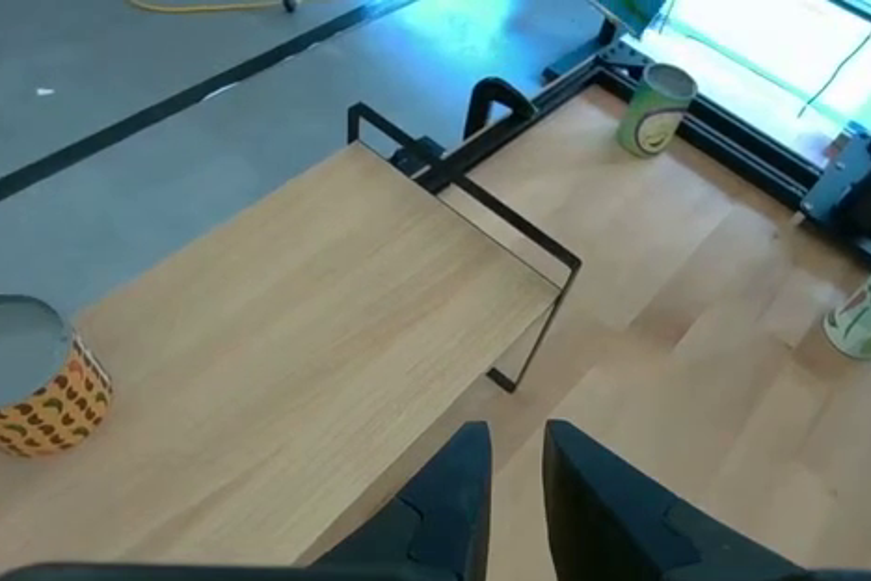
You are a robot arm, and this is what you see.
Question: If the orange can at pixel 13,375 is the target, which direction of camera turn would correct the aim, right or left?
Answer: left

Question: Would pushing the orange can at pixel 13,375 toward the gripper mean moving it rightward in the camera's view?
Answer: yes

